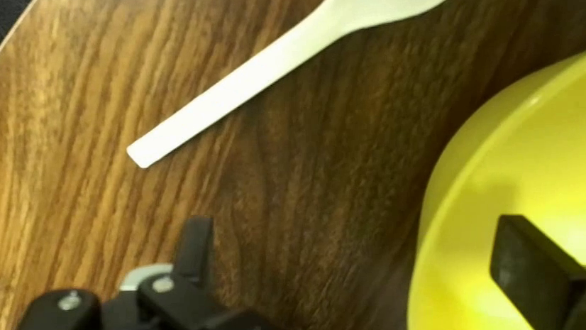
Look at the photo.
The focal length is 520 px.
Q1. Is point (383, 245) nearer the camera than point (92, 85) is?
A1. No.

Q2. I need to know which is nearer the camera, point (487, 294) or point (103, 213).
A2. Point (103, 213).

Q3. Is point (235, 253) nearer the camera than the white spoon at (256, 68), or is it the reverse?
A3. The white spoon at (256, 68).

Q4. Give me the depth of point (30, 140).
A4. 19.1 cm.

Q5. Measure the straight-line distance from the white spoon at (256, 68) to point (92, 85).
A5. 6.1 cm.

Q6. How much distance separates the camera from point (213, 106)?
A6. 19.2 cm.

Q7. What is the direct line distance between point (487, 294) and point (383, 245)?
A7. 5.6 cm.

